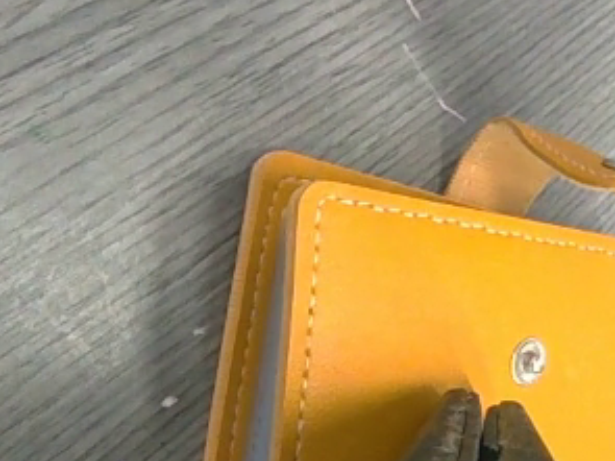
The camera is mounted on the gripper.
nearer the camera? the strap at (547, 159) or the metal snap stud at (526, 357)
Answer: Going with the metal snap stud.
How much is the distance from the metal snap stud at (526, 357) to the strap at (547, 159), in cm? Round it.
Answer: 5 cm or so.
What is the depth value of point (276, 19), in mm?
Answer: I'd say 154 mm.
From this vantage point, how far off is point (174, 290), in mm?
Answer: I'd say 144 mm.
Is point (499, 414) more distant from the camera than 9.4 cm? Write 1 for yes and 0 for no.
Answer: 1
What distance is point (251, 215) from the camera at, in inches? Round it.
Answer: Its depth is about 6 in.
